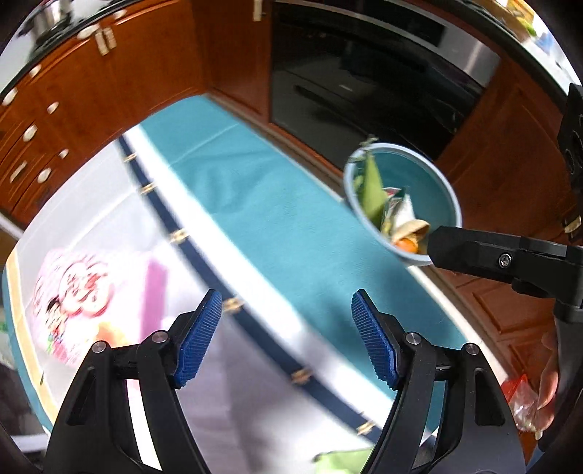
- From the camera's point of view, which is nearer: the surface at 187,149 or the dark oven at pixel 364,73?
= surface at 187,149
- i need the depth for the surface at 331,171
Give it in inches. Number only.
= 30.5
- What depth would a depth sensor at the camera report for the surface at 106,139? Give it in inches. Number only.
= 29.4
